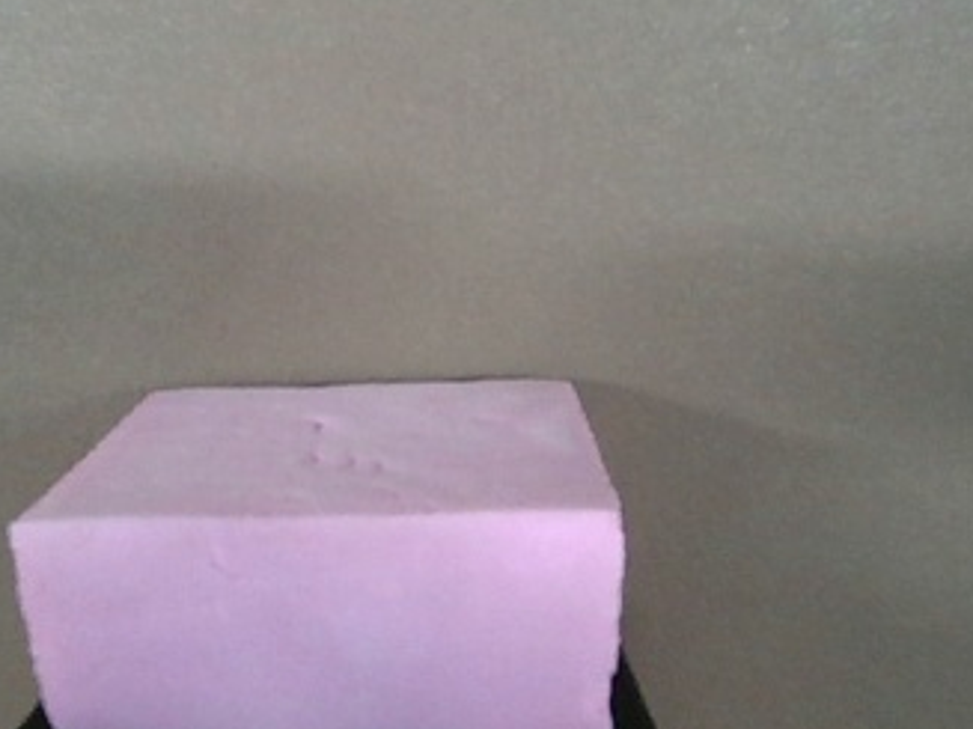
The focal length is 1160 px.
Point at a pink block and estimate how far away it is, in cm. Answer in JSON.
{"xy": [322, 608], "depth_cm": 11.5}
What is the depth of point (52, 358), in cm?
17.6
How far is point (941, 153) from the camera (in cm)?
16.9
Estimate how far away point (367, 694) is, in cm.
11.7
